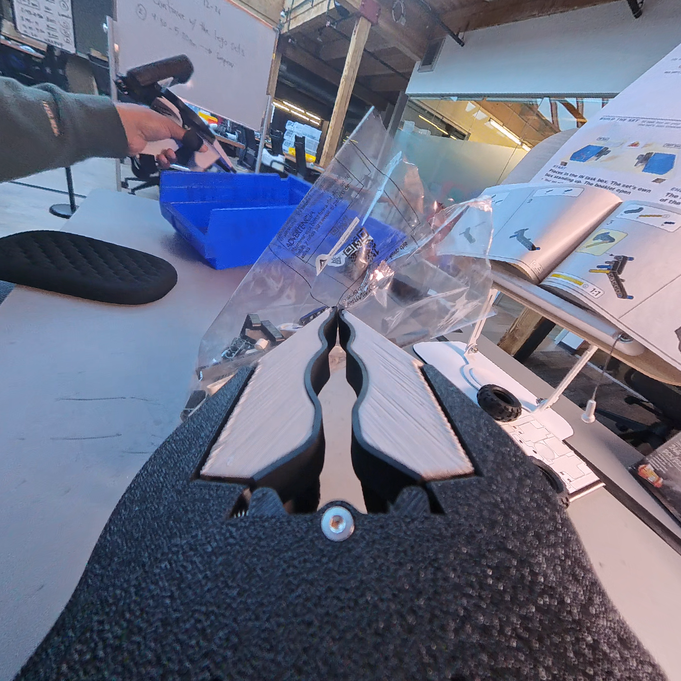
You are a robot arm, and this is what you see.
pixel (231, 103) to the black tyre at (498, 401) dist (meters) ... 2.6
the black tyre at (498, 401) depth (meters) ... 0.4
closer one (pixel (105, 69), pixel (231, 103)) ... pixel (231, 103)
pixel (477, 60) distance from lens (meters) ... 4.3
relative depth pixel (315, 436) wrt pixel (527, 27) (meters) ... -3.6
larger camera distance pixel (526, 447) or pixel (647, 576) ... pixel (526, 447)
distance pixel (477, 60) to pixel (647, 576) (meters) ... 6.2
